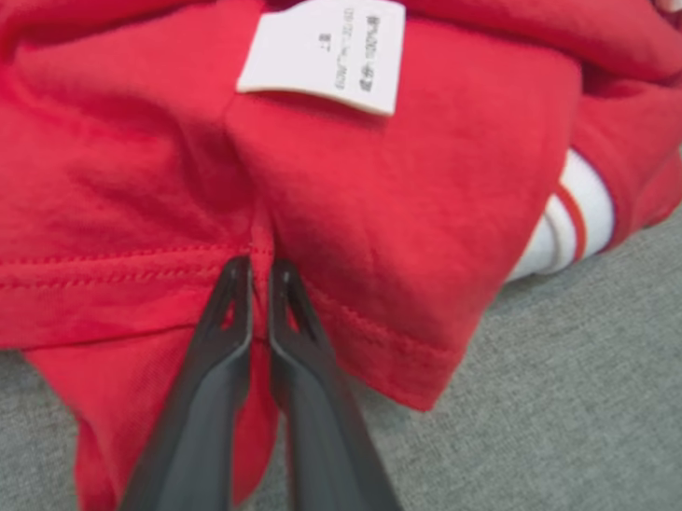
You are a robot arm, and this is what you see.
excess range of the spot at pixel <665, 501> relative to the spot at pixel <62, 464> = 5 cm
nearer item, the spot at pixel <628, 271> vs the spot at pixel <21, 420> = The spot at pixel <21, 420>
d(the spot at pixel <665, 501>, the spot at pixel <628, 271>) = 7 cm
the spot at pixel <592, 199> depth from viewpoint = 11 cm
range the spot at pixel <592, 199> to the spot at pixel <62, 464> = 13 cm
